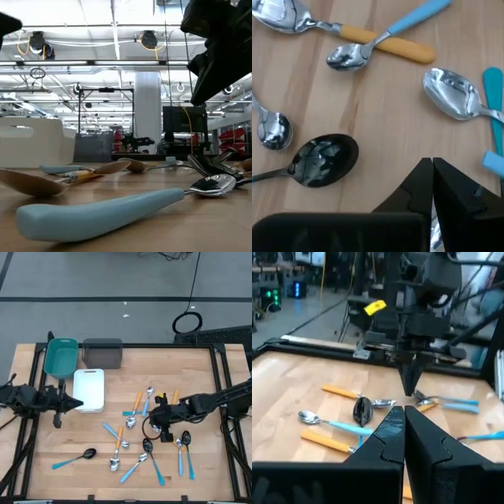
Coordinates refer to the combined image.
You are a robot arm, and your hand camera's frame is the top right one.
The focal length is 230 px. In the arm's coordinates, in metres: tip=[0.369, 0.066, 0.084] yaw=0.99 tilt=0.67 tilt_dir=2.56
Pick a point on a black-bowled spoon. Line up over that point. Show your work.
Black-bowled spoon: pixel (320, 161)
Spot straight below the gripper: (421, 180)
Error right in the picture: about -0.080 m
Error up in the picture: about 0.013 m
Picture right, in the arm's axes = (cos(yaw), sin(yaw)) = (cos(0.99), sin(0.99)) = (0.549, 0.836)
Picture up, in the arm's axes = (-sin(yaw), cos(yaw)) = (-0.836, 0.549)
Move = error right * picture right + error up * picture up = -0.080 * (0.549, 0.836) + 0.013 * (-0.836, 0.549) = (-0.055, -0.060) m
New position = tip + move = (0.369, 0.066) + (-0.055, -0.060) = (0.314, 0.006) m
Distance to move = sqrt((-0.055)^2 + (-0.060)^2) = 0.081 m
Lined up to begin with (within 0.02 m)? 0.081 >= 0.02, so no
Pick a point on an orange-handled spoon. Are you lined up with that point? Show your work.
Orange-handled spoon: pixel (500, 115)
Spot straight below the gripper: (421, 180)
Error right in the picture: about 0.073 m
Error up in the picture: about 0.059 m
Picture right, in the arm's axes = (cos(yaw), sin(yaw)) = (cos(0.99), sin(0.99)) = (0.549, 0.836)
Picture up, in the arm's axes = (-sin(yaw), cos(yaw)) = (-0.836, 0.549)
Move = error right * picture right + error up * picture up = 0.073 * (0.549, 0.836) + 0.059 * (-0.836, 0.549) = (-0.009, 0.093) m
New position = tip + move = (0.369, 0.066) + (-0.009, 0.093) = (0.360, 0.159) m
Distance to move = sqrt((-0.009)^2 + 0.093^2) = 0.093 m
Lined up (within 0.02 m)? 0.093 >= 0.02, so no
